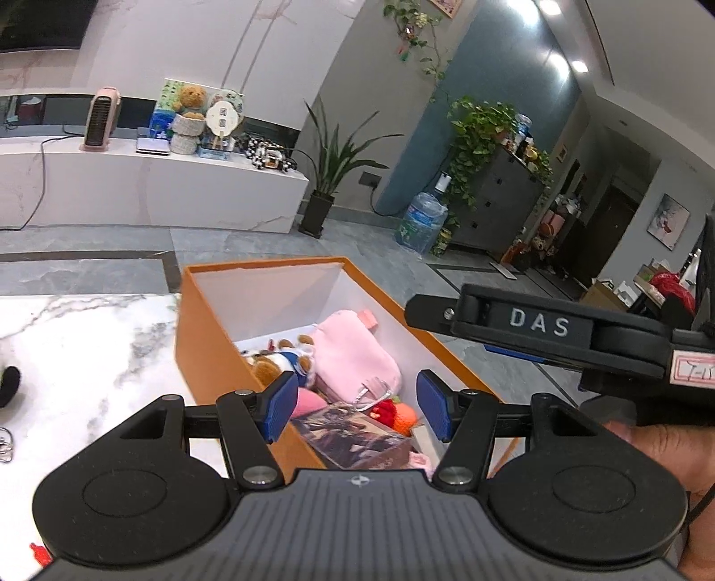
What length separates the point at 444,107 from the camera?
6.373 ft

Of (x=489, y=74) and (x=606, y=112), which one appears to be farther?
(x=606, y=112)

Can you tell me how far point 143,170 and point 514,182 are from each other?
257.6 cm

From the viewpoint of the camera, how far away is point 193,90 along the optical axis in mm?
1061

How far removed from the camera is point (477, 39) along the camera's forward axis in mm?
1658

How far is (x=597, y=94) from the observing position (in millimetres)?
2494

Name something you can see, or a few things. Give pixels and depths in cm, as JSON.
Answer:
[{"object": "white marble-patterned bench", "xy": [81, 340], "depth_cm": 26.4}, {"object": "dark printed book", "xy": [353, 436], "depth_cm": 22.6}, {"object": "pink plush pouch", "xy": [358, 353], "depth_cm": 36.7}]

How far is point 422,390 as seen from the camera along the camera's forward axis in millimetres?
137

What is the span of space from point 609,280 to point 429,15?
134.71 inches

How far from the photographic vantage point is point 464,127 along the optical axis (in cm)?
202.3

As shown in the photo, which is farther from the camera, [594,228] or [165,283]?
[594,228]

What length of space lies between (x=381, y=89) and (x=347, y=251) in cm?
97.6

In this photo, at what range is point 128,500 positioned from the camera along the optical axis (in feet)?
0.141

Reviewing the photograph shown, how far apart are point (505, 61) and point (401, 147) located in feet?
3.897

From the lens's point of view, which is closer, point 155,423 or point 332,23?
point 155,423

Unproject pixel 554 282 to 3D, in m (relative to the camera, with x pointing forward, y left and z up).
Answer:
(4.061, -2.702, 0.230)

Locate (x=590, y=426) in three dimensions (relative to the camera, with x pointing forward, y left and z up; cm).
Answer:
(6.8, -6.2, -3.4)

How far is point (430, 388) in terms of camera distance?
4.99 inches
